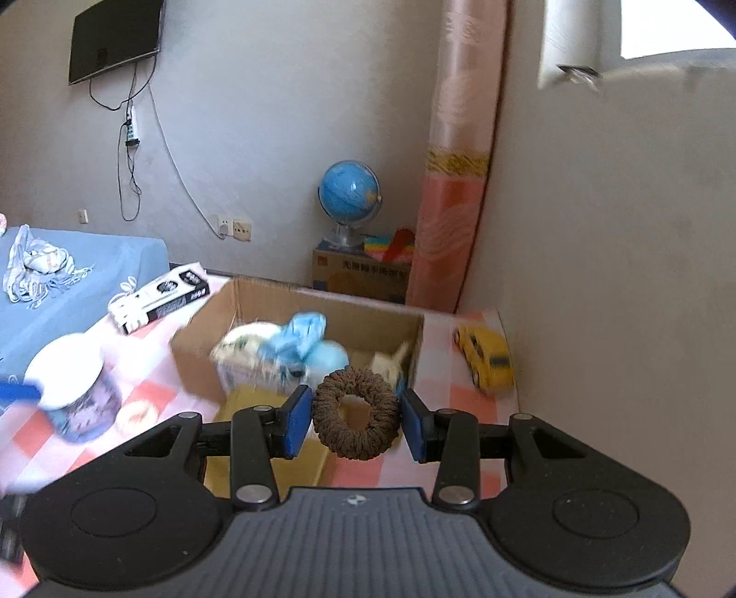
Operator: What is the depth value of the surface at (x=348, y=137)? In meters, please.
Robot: 1.115m.
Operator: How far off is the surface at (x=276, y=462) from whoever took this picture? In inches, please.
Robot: 8.3in.
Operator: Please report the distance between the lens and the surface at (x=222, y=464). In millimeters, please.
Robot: 201mm.
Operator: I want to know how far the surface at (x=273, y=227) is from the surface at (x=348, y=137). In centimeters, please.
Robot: 48.0cm.
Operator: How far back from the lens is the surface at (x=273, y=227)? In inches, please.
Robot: 53.3in.
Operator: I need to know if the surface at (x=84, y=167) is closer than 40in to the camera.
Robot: No.
